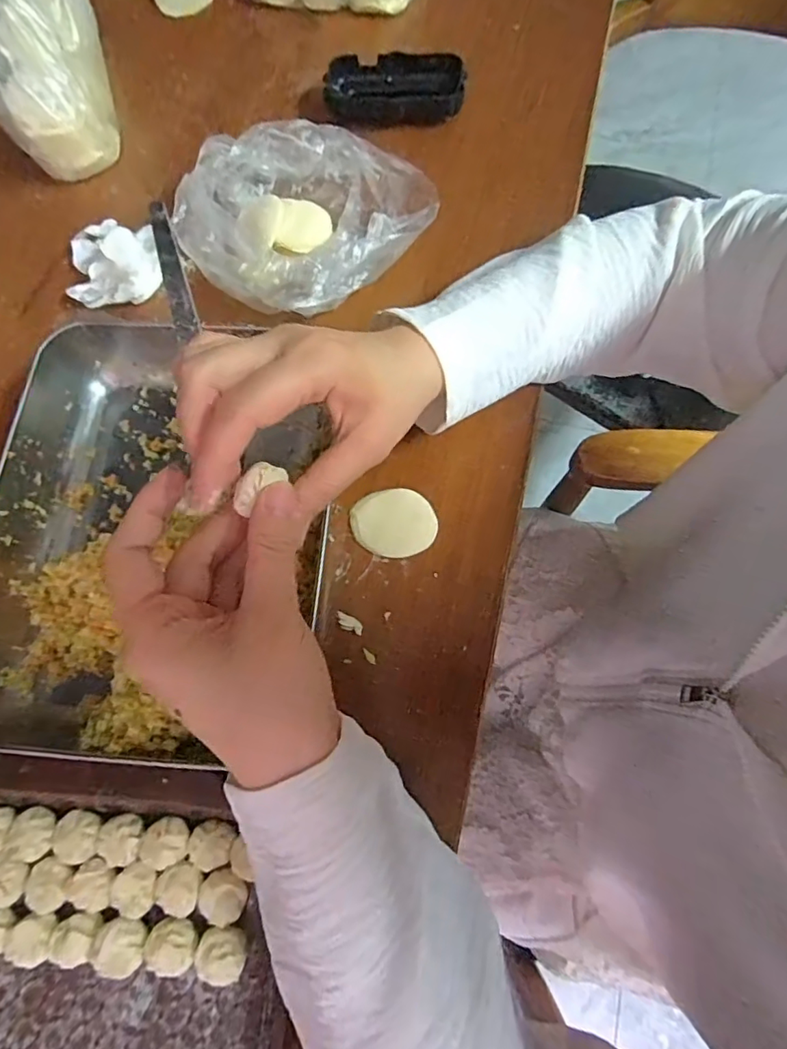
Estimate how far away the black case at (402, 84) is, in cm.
44.1
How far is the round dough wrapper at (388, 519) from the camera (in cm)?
34.2
